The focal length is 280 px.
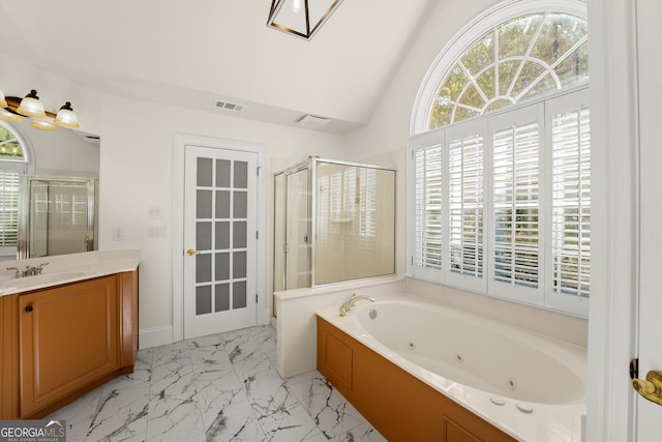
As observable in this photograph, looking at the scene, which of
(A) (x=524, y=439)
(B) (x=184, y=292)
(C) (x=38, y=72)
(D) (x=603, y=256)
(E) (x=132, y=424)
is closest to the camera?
(D) (x=603, y=256)

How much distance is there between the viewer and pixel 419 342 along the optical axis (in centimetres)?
233

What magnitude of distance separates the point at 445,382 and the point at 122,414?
200 cm

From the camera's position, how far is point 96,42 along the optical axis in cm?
209

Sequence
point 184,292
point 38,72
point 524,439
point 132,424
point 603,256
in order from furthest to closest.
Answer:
point 184,292
point 38,72
point 132,424
point 524,439
point 603,256

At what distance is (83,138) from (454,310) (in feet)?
11.3

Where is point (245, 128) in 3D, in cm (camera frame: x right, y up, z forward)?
(-98, 106, 323)

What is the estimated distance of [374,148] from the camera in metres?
3.29

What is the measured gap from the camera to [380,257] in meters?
2.93

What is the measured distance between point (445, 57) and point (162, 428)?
3.50m

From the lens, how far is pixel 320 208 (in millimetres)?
2643

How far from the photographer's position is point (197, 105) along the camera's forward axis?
2861mm

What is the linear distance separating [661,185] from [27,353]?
276 cm

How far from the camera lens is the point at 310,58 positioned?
8.46ft

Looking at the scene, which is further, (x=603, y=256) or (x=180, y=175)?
(x=180, y=175)

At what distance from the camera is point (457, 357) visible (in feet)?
6.93

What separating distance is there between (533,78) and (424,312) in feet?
6.31

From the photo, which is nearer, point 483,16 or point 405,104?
point 483,16

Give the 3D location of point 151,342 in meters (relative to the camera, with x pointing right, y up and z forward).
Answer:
(-1.76, -1.19, 2.76)

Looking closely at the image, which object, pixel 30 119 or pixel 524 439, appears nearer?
pixel 524 439

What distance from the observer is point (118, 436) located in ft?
5.34

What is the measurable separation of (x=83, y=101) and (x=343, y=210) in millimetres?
2485

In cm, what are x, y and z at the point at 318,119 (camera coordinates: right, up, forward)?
(-15, 117, 323)
